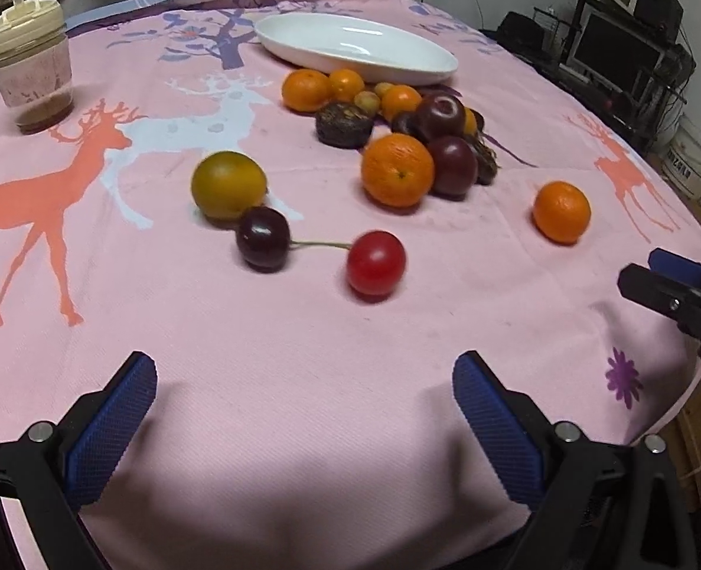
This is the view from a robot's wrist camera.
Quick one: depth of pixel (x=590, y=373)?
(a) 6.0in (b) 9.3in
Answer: a
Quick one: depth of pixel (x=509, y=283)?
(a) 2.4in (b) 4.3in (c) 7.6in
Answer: c
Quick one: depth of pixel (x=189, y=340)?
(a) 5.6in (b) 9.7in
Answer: a
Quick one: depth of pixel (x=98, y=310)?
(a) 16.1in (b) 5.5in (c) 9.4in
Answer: b
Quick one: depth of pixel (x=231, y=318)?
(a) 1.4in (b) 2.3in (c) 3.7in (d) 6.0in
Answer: d
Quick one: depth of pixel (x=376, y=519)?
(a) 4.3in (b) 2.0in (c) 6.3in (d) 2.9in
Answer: a
